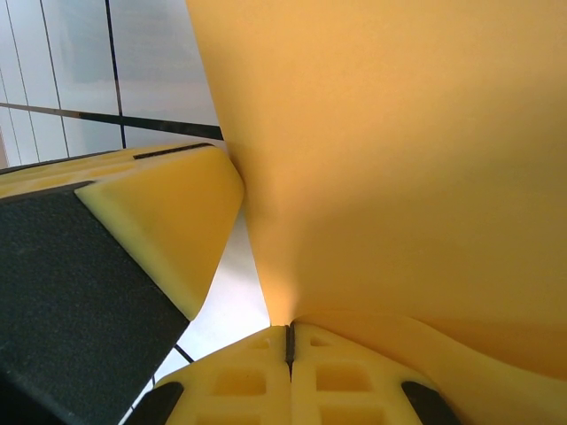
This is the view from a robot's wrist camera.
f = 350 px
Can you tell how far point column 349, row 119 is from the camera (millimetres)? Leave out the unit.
70
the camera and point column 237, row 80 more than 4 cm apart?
yes
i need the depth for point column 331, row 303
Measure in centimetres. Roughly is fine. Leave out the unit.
8
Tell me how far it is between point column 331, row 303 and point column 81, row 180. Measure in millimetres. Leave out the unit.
61
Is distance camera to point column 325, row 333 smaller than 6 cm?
no
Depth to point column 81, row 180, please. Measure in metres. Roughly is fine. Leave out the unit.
0.07
